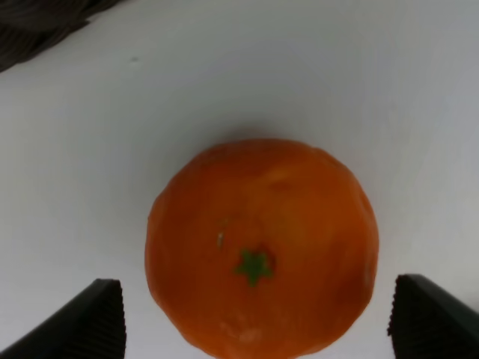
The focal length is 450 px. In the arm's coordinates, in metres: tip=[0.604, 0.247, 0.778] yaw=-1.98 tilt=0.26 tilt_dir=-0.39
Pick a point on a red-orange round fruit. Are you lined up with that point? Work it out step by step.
Red-orange round fruit: at (262, 254)
Going straight down, the gripper lands at: (255, 278)
Gap right in the picture ≈ 0.003 m
Gap up in the picture ≈ 0.007 m
Picture right, in the arm's axes = (cos(yaw), sin(yaw)) = (cos(-1.98), sin(-1.98)) = (-0.398, -0.917)
Picture up, in the arm's axes = (-sin(yaw), cos(yaw)) = (0.917, -0.398)
Move = gap right × picture right + gap up × picture up = 0.003 × (-0.398, -0.917) + 0.007 × (0.917, -0.398) = (0.005, -0.006) m
Target = tip + move = (0.604, 0.247) + (0.005, -0.006) = (0.609, 0.241) m
Distance to move = √(0.005² + (-0.006)²) = 0.008 m
Lined up (within 0.02 m)? 0.008 < 0.02, so yes
